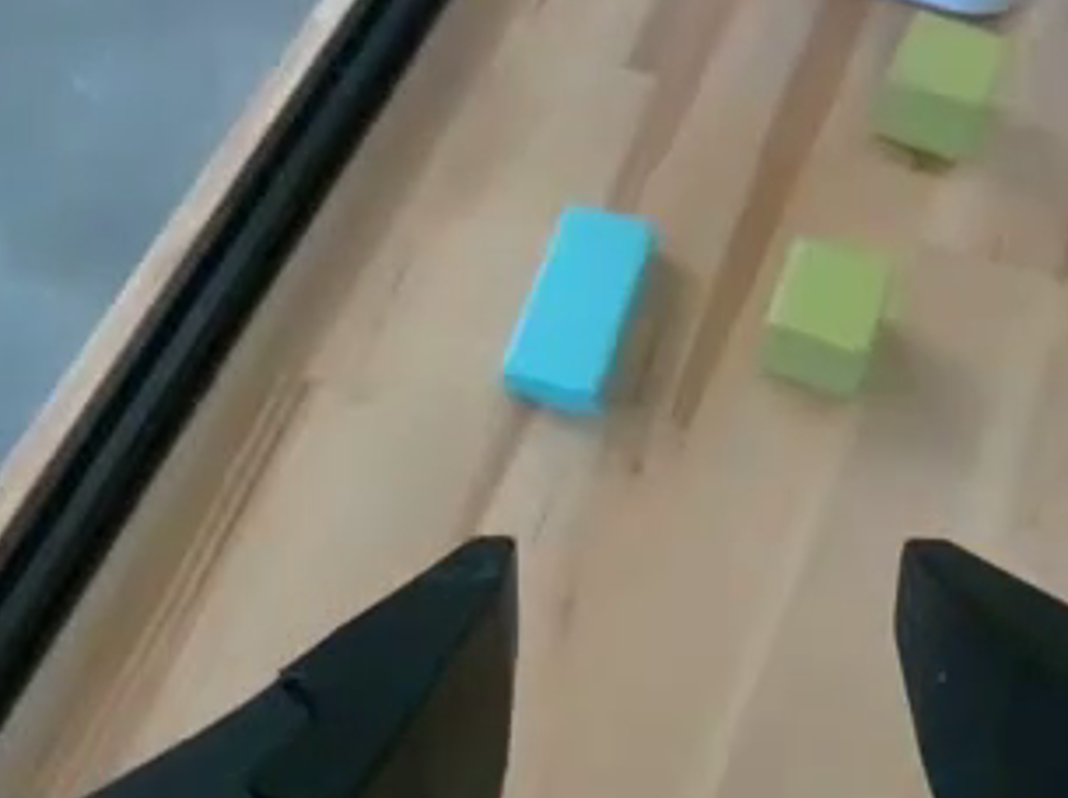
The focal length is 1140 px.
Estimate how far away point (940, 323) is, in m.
0.333
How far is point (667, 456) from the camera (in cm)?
31.9
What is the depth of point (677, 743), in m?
0.286
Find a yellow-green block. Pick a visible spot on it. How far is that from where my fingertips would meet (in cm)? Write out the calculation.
Where the fingertips would meet: at (729, 597), depth ≈ 11.0 cm
Yellow-green block: at (831, 302), depth ≈ 30.7 cm
Forward = object depth - fingertip depth = 30.7 - 11.0 = 19.7 cm
Right of the fingertips ≈ 4.6 cm
Down from the fingertips ≈ -4.5 cm
Total distance = √(forward² + right² + down²) = √(19.7² + 4.6² + (-4.5)²) = 20.7 cm
